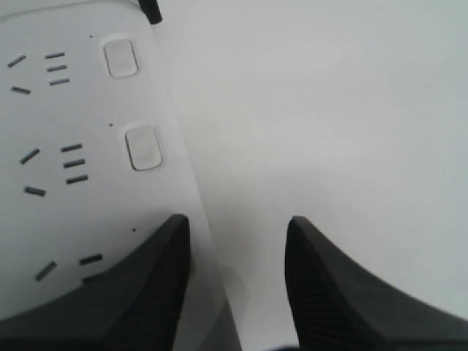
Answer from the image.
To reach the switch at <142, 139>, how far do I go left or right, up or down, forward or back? 36 mm left, 33 mm up, 33 mm forward
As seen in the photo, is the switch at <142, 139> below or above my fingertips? above
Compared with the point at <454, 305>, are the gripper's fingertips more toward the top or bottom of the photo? top
